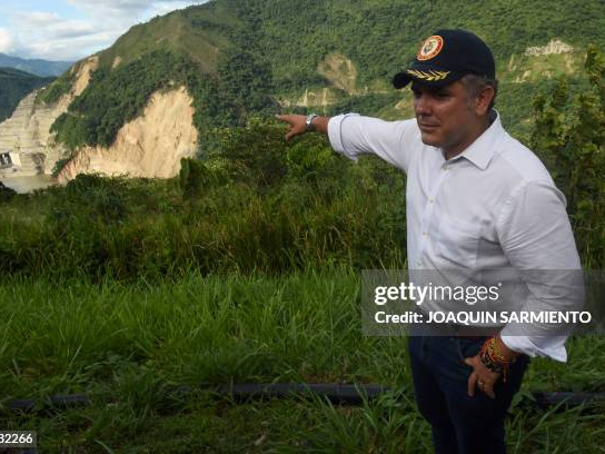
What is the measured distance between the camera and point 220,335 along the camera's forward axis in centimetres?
349

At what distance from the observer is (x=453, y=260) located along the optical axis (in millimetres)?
1752

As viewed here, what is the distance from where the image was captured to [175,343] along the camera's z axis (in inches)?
137

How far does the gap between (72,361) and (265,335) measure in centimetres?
116

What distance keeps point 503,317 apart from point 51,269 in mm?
4747

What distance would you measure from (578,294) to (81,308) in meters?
3.47

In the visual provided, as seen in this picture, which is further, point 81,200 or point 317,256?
point 81,200

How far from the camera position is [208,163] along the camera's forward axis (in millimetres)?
25093

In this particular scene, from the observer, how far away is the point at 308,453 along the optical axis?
8.55ft

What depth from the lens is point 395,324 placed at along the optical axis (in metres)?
3.58

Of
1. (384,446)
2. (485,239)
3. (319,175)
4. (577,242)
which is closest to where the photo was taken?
(485,239)

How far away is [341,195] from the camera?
587 centimetres

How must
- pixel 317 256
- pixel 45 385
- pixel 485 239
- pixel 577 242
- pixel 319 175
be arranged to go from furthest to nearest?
1. pixel 319 175
2. pixel 317 256
3. pixel 577 242
4. pixel 45 385
5. pixel 485 239

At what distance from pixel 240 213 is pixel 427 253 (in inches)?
157

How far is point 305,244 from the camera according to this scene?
5.14m

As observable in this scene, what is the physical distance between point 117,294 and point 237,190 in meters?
2.54

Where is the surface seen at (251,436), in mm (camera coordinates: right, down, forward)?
(-253, 1046, 2802)

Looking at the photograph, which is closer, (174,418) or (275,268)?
(174,418)

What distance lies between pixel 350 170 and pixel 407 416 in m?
5.69

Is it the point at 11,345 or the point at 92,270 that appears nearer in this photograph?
the point at 11,345

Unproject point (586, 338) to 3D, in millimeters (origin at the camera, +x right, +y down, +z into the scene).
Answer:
(1702, 669, 3370)

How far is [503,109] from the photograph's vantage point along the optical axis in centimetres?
6453

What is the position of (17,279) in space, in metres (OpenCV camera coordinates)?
(-2.82, 0.52, 5.54)
